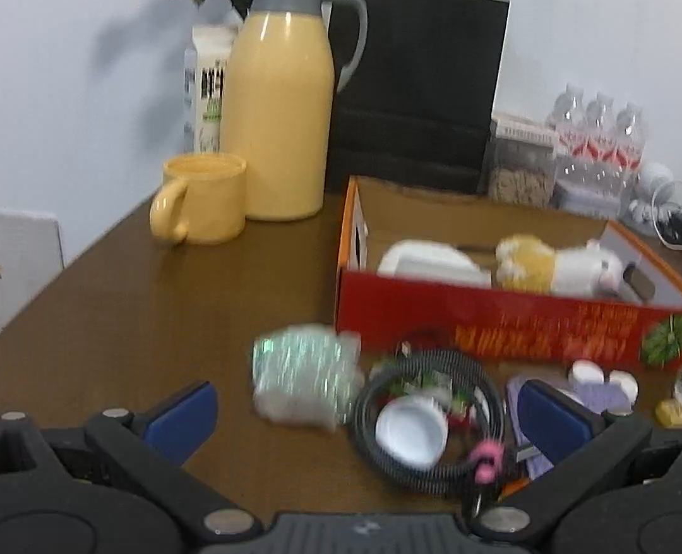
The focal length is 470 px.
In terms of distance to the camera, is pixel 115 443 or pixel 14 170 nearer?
pixel 115 443

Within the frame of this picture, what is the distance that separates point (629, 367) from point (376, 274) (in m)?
0.242

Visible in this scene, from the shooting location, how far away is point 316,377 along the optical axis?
25.9 cm

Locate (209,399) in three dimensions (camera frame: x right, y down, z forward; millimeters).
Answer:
(-38, 35, 129)

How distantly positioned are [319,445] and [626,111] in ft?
2.563

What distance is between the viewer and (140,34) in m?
0.715

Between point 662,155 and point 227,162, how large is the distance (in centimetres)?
79.1

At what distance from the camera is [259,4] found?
486mm

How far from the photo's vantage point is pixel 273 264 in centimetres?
47.4

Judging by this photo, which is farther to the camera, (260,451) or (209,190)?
(209,190)

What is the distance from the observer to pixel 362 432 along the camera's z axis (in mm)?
259

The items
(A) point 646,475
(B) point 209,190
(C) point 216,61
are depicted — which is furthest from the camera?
(C) point 216,61

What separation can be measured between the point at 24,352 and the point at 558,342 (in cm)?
41.7

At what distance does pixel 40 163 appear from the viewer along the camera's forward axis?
83.4cm

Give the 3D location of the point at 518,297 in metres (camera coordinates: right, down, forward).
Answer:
(0.126, 0.015, 0.320)

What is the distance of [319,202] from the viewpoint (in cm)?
61.2

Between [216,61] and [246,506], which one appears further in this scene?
[216,61]

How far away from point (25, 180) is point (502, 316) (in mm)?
996

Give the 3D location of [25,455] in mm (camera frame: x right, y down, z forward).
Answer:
(-63, 35, 74)

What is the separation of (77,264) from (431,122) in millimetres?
505

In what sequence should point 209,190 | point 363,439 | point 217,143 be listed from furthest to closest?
point 217,143
point 209,190
point 363,439

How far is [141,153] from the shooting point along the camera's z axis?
814 millimetres

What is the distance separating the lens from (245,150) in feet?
1.757
